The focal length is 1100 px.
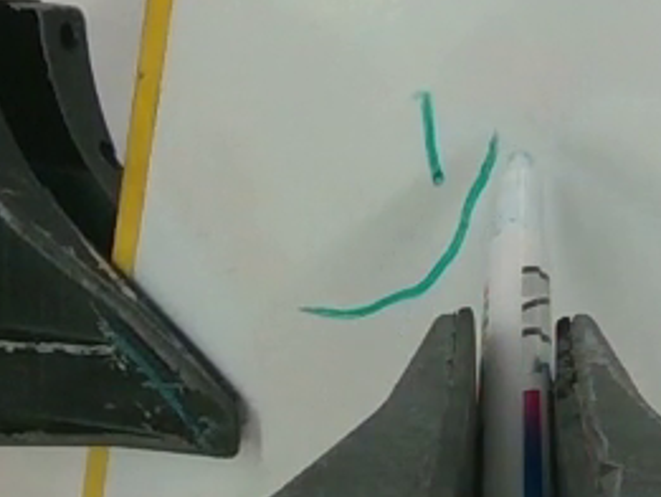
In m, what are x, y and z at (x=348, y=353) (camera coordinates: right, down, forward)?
(0.005, 0.024, 0.252)

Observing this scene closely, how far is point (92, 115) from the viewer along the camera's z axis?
0.975ft

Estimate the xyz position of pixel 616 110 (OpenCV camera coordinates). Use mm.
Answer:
(54, -26, 201)

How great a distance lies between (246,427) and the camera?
272mm

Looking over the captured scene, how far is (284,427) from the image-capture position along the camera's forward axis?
26.7cm

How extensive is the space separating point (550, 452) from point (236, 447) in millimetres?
160

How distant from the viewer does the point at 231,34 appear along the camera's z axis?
23.7cm

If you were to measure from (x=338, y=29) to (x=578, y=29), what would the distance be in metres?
0.051

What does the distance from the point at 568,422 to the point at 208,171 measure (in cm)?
15.7

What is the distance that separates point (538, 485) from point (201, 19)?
153 mm

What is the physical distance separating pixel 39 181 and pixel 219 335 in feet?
0.177

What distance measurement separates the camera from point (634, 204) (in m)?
0.205

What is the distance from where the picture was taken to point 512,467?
117 millimetres

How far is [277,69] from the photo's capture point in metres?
0.235

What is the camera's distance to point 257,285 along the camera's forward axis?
25.7cm

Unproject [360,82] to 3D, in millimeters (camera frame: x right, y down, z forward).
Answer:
(7, -34, 226)

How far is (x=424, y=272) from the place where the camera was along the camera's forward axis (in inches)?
9.25

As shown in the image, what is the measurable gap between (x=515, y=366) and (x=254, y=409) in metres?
0.143
